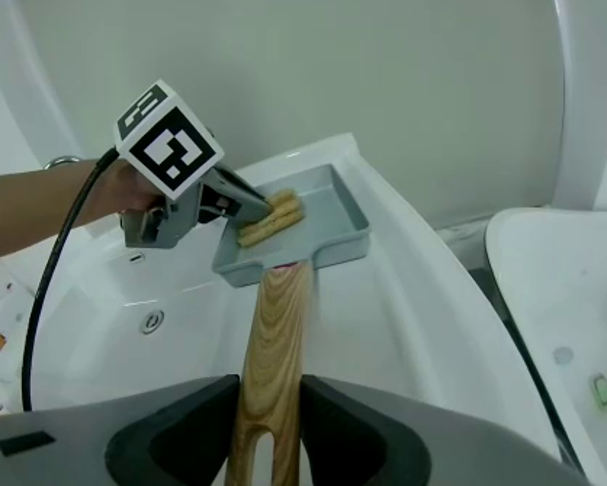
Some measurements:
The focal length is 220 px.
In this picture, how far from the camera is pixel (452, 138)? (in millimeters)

543 mm

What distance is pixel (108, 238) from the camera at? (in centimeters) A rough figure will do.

49 cm

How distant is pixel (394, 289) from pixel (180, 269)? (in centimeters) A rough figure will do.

44 cm

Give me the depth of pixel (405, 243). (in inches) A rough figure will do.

8 in

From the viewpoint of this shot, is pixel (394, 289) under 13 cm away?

No

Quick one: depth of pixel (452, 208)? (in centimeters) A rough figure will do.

66 cm

